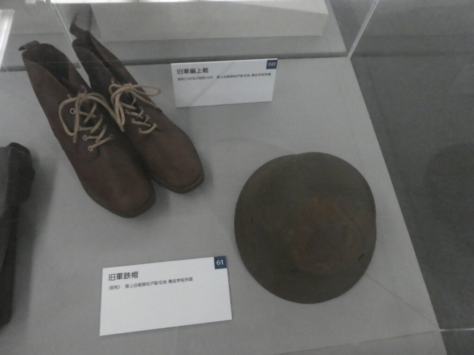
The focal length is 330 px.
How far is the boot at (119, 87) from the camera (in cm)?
57.8
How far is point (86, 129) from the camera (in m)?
0.506
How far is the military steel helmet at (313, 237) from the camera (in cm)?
53.2
